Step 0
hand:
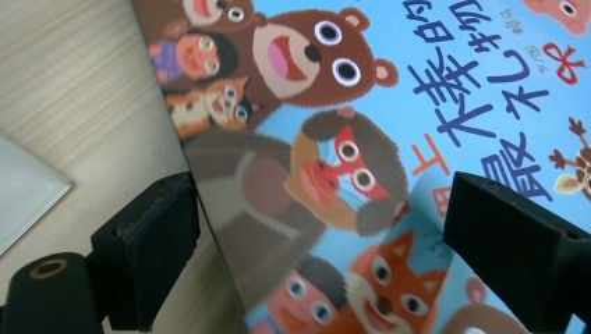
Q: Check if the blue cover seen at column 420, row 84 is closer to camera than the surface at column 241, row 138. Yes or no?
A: no
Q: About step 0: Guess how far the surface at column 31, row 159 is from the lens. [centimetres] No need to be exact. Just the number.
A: 11
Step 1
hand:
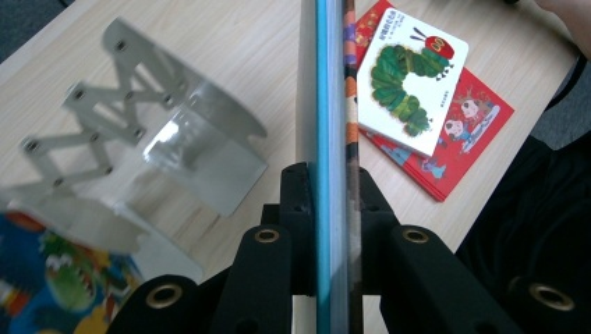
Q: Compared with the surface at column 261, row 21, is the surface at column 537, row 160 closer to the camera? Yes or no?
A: no
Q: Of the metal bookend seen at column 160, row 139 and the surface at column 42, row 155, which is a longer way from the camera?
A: metal bookend seen at column 160, row 139
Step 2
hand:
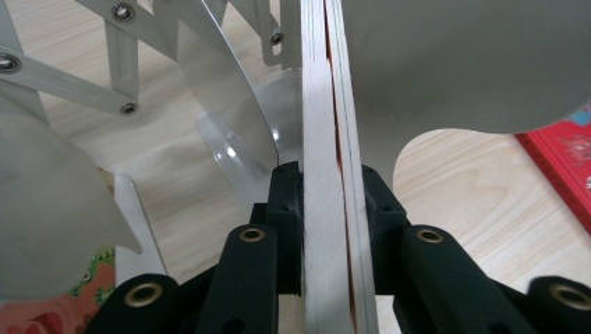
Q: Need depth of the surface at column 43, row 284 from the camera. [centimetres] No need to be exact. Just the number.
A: 8
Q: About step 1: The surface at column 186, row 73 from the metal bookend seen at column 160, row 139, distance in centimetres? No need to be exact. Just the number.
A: 17
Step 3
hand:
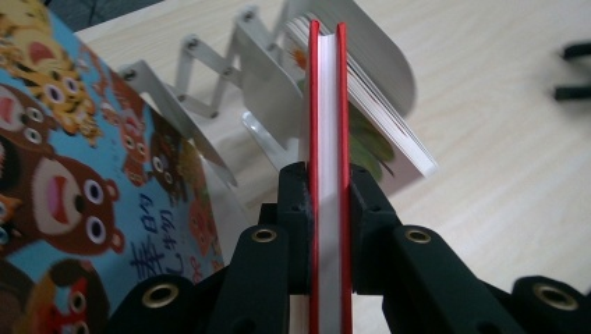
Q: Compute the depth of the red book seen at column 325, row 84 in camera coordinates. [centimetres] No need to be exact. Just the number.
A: 11
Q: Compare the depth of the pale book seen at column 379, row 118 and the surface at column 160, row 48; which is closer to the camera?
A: pale book seen at column 379, row 118
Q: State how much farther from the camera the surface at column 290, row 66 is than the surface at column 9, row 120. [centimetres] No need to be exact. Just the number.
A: 20
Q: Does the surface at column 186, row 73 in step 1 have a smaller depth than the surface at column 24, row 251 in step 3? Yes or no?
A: no
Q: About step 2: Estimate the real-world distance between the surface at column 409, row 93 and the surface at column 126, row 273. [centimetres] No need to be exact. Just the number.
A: 19
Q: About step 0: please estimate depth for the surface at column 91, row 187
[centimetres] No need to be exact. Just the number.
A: 12
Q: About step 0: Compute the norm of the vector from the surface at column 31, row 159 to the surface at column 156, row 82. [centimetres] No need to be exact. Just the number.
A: 6
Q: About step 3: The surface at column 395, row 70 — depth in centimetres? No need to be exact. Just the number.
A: 23
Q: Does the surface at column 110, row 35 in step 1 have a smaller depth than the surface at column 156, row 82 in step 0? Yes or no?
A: no
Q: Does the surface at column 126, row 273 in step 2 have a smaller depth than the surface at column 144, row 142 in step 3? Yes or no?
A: yes
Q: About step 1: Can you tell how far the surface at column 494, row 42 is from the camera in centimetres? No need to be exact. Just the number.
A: 45
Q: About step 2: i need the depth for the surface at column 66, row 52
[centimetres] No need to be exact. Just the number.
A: 24
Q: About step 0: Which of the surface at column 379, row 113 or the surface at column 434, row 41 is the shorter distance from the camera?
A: surface at column 379, row 113
